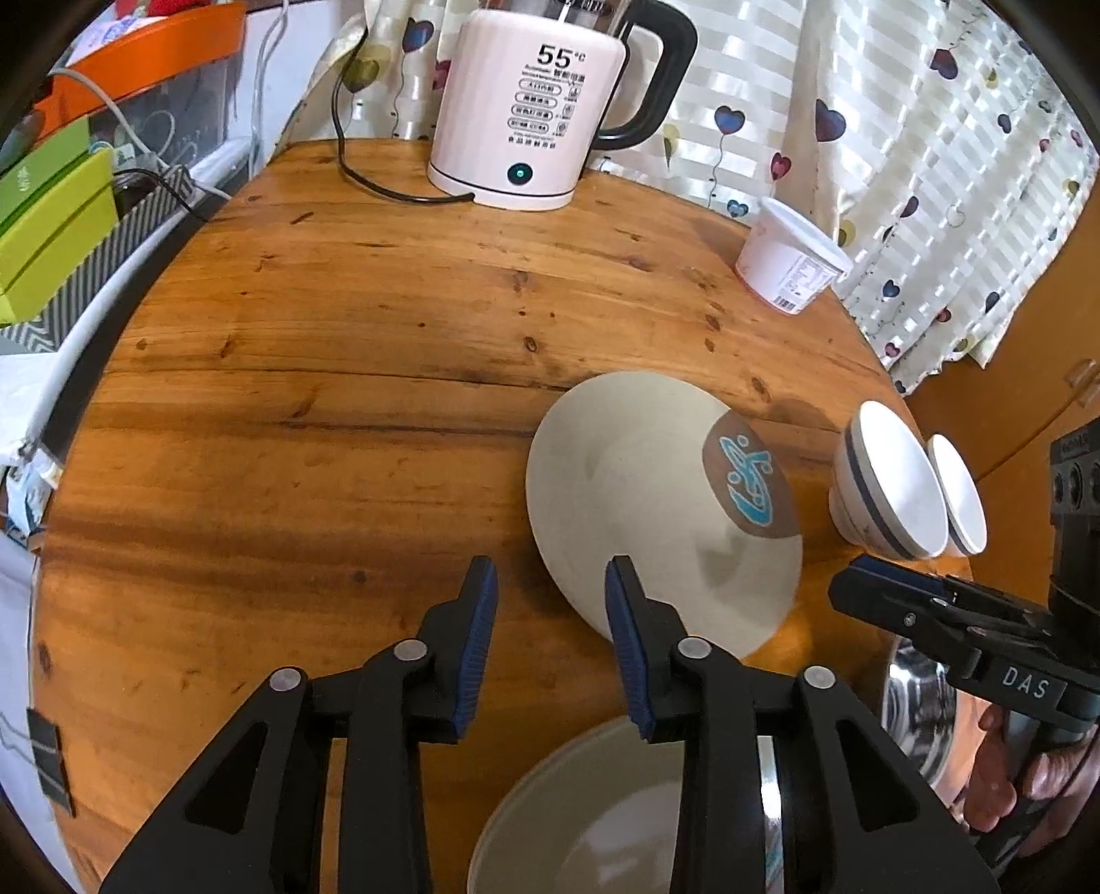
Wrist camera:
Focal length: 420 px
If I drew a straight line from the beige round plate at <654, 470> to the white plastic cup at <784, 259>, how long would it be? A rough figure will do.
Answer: roughly 11 inches
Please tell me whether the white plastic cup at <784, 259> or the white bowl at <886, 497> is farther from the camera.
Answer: The farther one is the white plastic cup.
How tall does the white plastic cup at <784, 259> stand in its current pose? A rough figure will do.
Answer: I'd say 3 inches.
